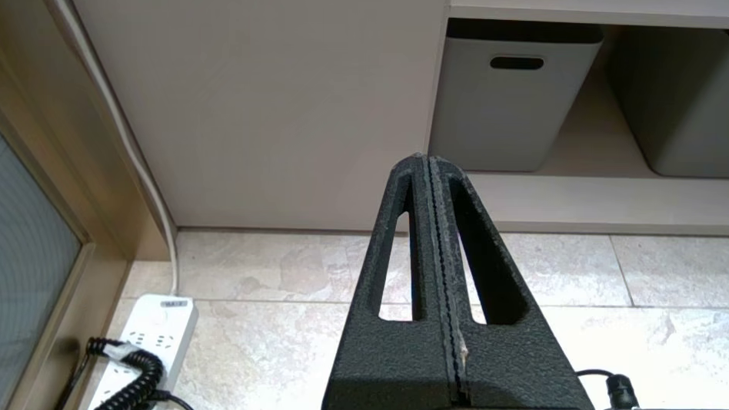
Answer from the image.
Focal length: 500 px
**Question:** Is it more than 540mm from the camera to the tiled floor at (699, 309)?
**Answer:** yes

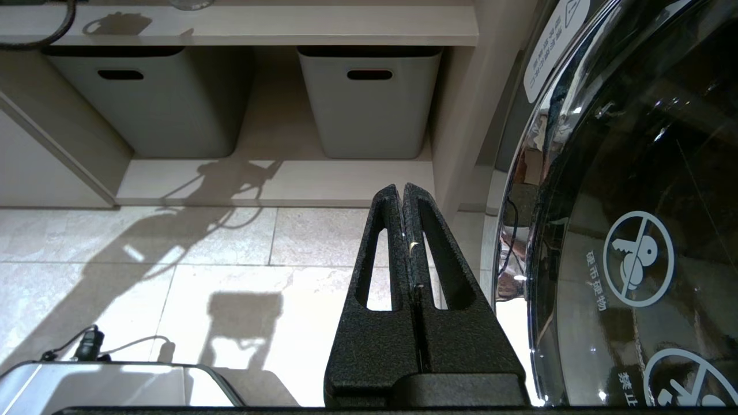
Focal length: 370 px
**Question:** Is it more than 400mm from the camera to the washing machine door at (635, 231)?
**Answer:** no

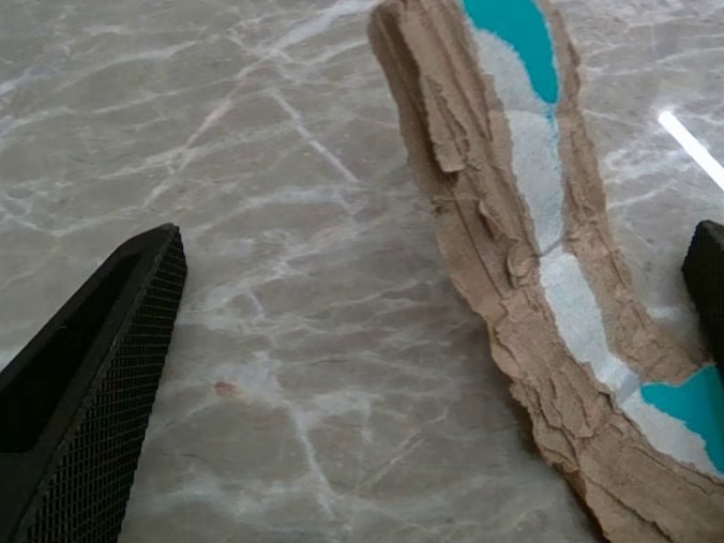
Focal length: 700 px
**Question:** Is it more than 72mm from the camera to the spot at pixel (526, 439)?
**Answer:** yes

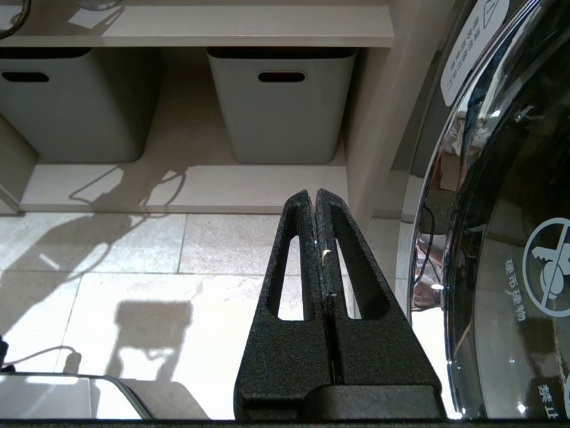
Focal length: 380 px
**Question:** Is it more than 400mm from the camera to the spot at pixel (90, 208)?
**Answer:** yes

